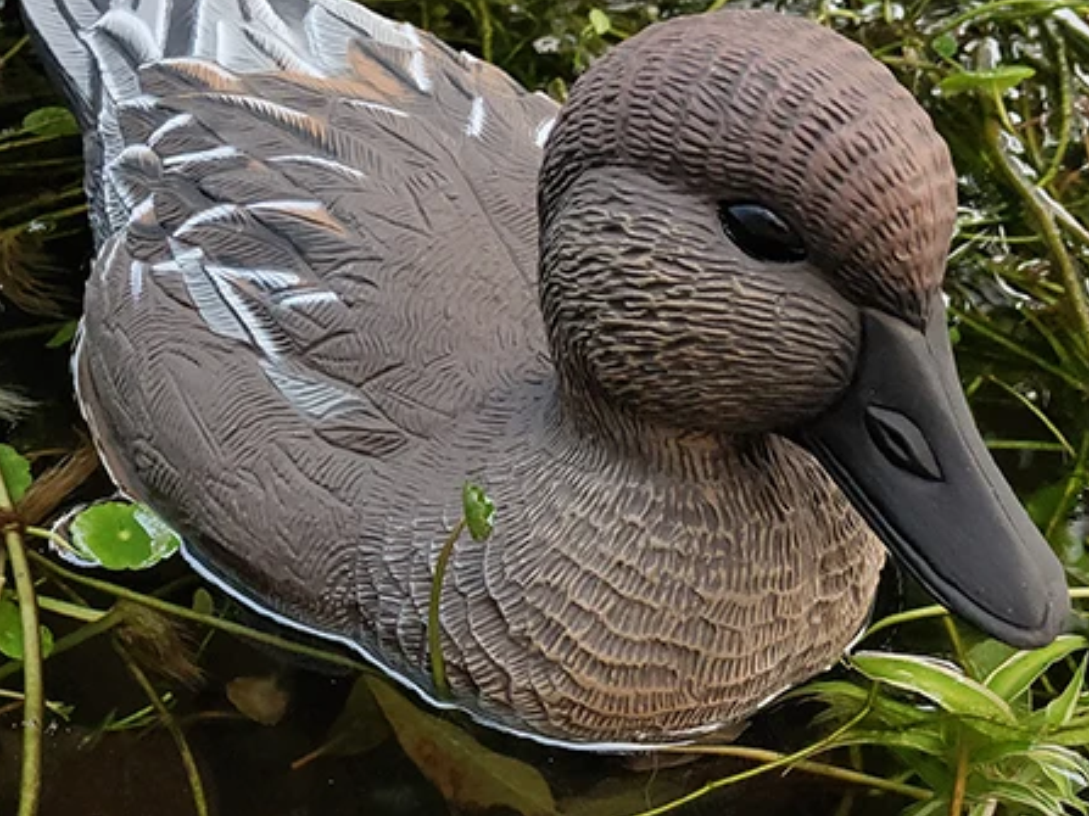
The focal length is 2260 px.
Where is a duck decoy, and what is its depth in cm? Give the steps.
Position in the image: (522, 334)
Endpoints: (25, 13), (1063, 590)
Apparent size = √((1063 − 25)² + (590 − 13)²) = 1188 px
Real size ≈ 27.4 cm
Distance = focal length × real size / apparent size = 2260 × 27.4 / 1188 = 52.1 cm
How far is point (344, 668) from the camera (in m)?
0.560
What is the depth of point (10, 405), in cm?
62.8
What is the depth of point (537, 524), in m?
0.511
